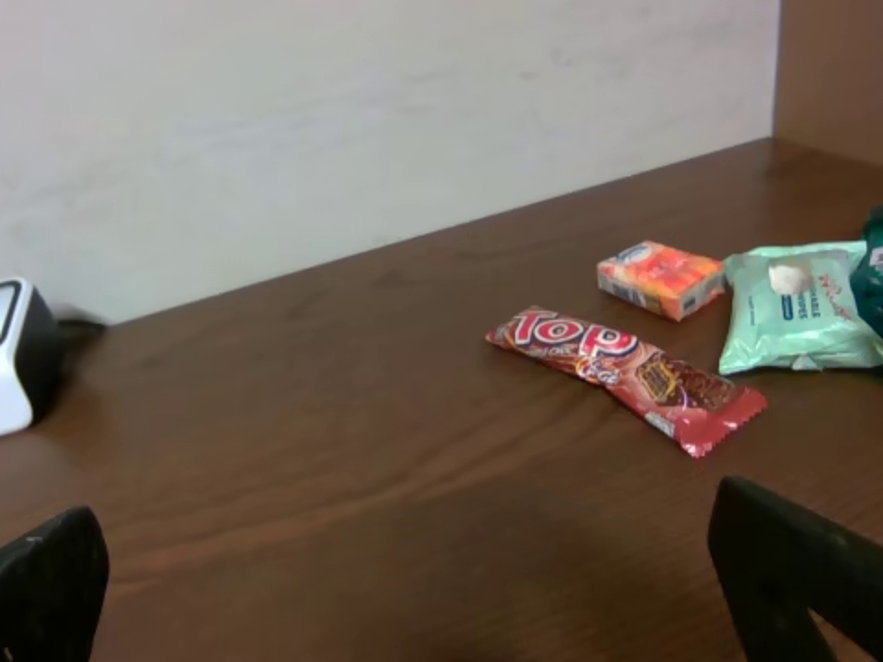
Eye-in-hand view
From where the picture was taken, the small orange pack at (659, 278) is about 40.8 cm away.
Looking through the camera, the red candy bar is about 34.3 cm away.
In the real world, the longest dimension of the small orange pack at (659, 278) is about 8.2 cm.
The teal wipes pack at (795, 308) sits 33.6 cm from the camera.
